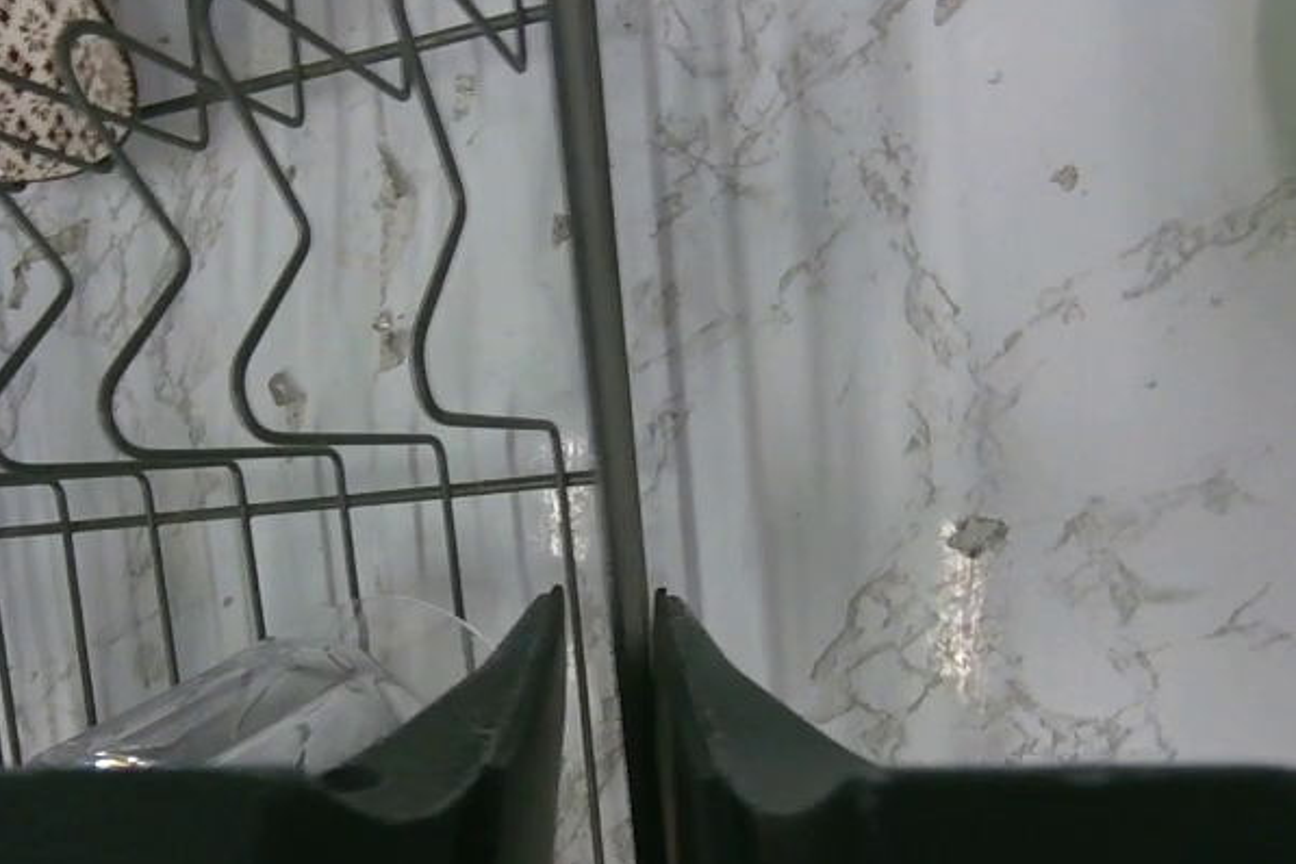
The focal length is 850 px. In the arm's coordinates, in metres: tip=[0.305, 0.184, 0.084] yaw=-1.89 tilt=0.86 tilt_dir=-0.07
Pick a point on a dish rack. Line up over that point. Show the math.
Dish rack: at (196, 61)
Where the gripper would land: (689, 567)
Gap right in the image ~ -0.143 m
Gap up in the image ~ 0.146 m
Image right, in the arm's axes = (cos(yaw), sin(yaw)) = (cos(-1.89), sin(-1.89)) = (-0.314, -0.949)
Image up, in the arm's axes = (-sin(yaw), cos(yaw)) = (0.949, -0.314)
Move = gap right * image right + gap up * image up = -0.143 * (-0.314, -0.949) + 0.146 * (0.949, -0.314) = (0.183, 0.090) m
Goal = tip + move = (0.305, 0.184) + (0.183, 0.090) = (0.488, 0.274) m
Distance to move = sqrt(0.183**2 + 0.090**2) = 0.204 m
Already lined up (within 0.02 m)? 0.204 >= 0.02, so no
